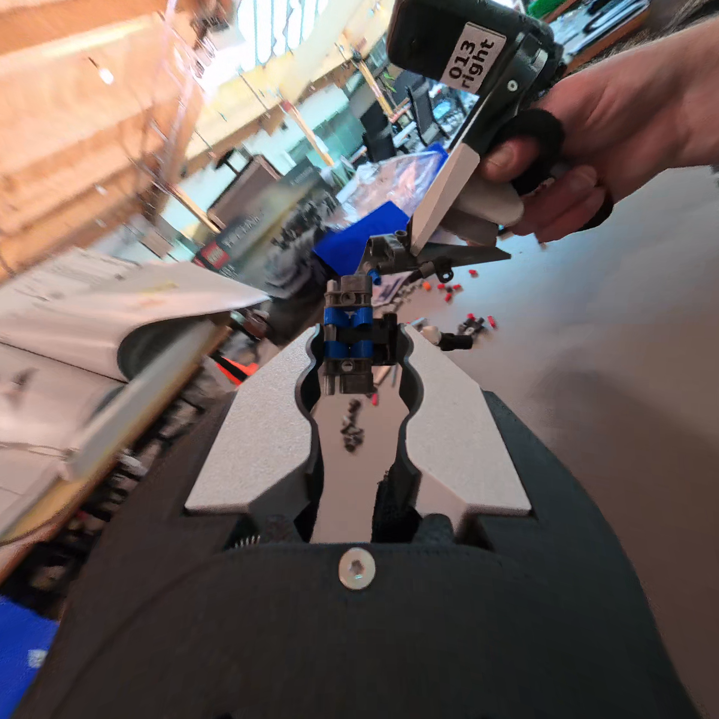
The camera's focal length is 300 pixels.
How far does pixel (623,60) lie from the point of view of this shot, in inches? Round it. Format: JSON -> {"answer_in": 7}
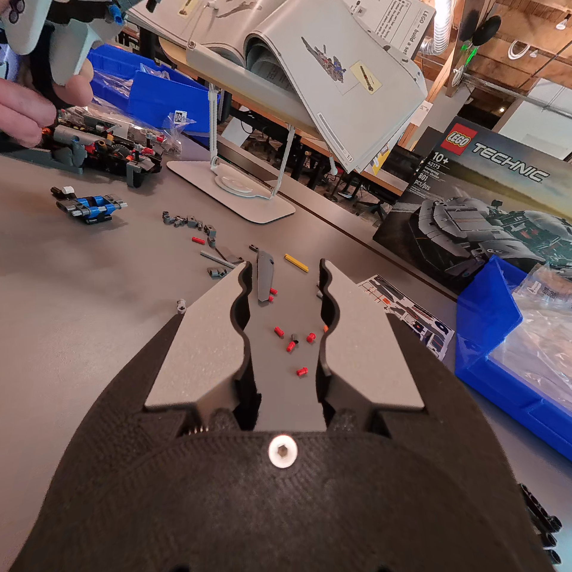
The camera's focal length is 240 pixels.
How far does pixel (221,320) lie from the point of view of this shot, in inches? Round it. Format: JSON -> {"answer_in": 3}
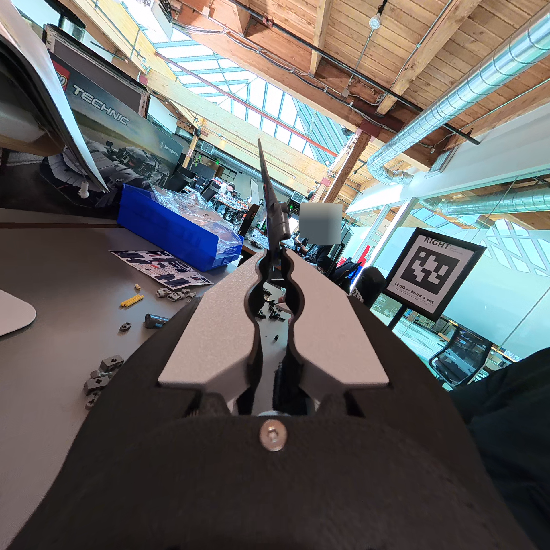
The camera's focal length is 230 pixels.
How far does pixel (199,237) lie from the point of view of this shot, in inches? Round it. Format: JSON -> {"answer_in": 22}
